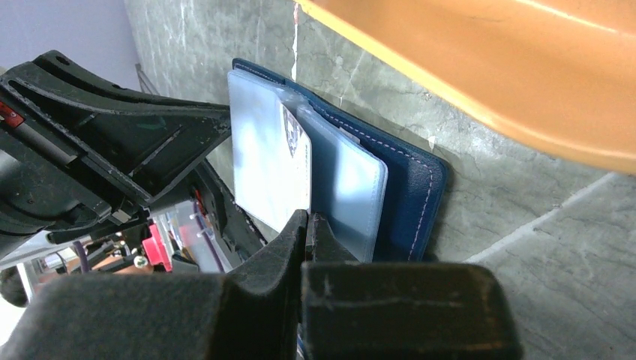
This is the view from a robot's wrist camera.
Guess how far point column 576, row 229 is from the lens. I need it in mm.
78 millimeters
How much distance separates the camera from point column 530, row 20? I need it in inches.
2.8 inches
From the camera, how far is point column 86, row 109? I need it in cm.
18.5 centimeters
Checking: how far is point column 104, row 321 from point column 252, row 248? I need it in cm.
29.8 centimeters
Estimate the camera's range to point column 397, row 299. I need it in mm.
32 millimeters
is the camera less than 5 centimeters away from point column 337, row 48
no
